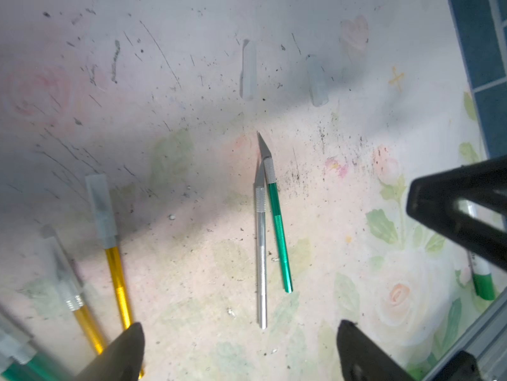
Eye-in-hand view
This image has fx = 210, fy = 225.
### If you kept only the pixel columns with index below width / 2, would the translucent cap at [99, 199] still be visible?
yes

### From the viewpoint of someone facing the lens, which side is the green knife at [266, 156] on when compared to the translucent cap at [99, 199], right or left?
left

